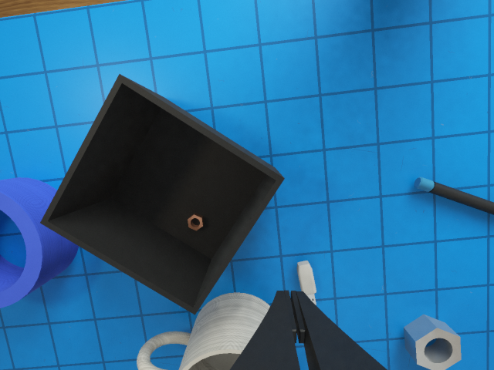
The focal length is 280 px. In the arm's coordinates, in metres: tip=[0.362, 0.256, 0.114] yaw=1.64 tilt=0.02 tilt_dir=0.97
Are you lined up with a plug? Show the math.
Plug: pixel (306, 279)
Where the gripper would land: (273, 222)
Error right in the picture ≈ 0.031 m
Error up in the picture ≈ -0.049 m
Picture right, in the arm's axes = (cos(yaw), sin(yaw)) = (cos(1.64), sin(1.64)) = (-0.069, 0.998)
Picture up, in the arm's axes = (-sin(yaw), cos(yaw)) = (-0.998, -0.069)
Move = error right · picture right + error up · picture up = 0.031 · (-0.069, 0.998) + (-0.049) · (-0.998, -0.069) = (0.047, 0.034) m
New position = tip + move = (0.362, 0.256) + (0.047, 0.034) = (0.409, 0.290) m
Length of the move = √(0.047² + 0.034²) = 0.058 m
Lined up (within 0.02 m)? 0.058 ≥ 0.02, so no
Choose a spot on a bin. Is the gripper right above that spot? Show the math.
Bin: pixel (157, 193)
Where the gripper would land: (273, 222)
Error right in the picture ≈ -0.104 m
Error up in the picture ≈ 0.027 m
Picture right, in the arm's axes = (cos(yaw), sin(yaw)) = (cos(1.64), sin(1.64)) = (-0.069, 0.998)
Picture up, in the arm's axes = (-sin(yaw), cos(yaw)) = (-0.998, -0.069)
Move = error right · picture right + error up · picture up = -0.104 · (-0.069, 0.998) + 0.027 · (-0.998, -0.069) = (-0.020, -0.106) m
New position = tip + move = (0.362, 0.256) + (-0.020, -0.106) = (0.342, 0.150) m
Length of the move = √((-0.020)² + (-0.106)²) = 0.108 m
Lined up (within 0.02 m)? 0.108 ≥ 0.02, so no
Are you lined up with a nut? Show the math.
Nut: pixel (192, 224)
Where the gripper would land: (273, 222)
Error right in the picture ≈ -0.072 m
Error up in the picture ≈ -0.001 m
Picture right, in the arm's axes = (cos(yaw), sin(yaw)) = (cos(1.64), sin(1.64)) = (-0.069, 0.998)
Picture up, in the arm's axes = (-sin(yaw), cos(yaw)) = (-0.998, -0.069)
Move = error right · picture right + error up · picture up = -0.072 · (-0.069, 0.998) + (-0.001) · (-0.998, -0.069) = (0.006, -0.072) m
New position = tip + move = (0.362, 0.256) + (0.006, -0.072) = (0.368, 0.184) m
Length of the move = √(0.006² + (-0.072)²) = 0.072 m
Lined up (within 0.02 m)? 0.072 ≥ 0.02, so no
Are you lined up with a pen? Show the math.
Pen: pixel (455, 195)
Where the gripper would land: (273, 222)
Error right in the picture ≈ 0.153 m
Error up in the picture ≈ 0.029 m
Picture right, in the arm's axes = (cos(yaw), sin(yaw)) = (cos(1.64), sin(1.64)) = (-0.069, 0.998)
Picture up, in the arm's axes = (-sin(yaw), cos(yaw)) = (-0.998, -0.069)
Move = error right · picture right + error up · picture up = 0.153 · (-0.069, 0.998) + 0.029 · (-0.998, -0.069) = (-0.039, 0.151) m
New position = tip + move = (0.362, 0.256) + (-0.039, 0.151) = (0.323, 0.407) m
Length of the move = √((-0.039)² + 0.151²) = 0.156 m
Lined up (within 0.02 m)? 0.156 ≥ 0.02, so no
